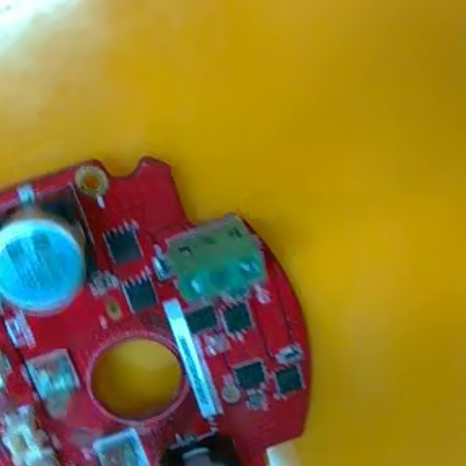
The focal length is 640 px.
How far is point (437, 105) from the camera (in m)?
0.121
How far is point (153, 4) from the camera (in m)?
0.114
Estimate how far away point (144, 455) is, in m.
0.139
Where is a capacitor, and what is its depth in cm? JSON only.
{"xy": [39, 261], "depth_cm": 10.6}
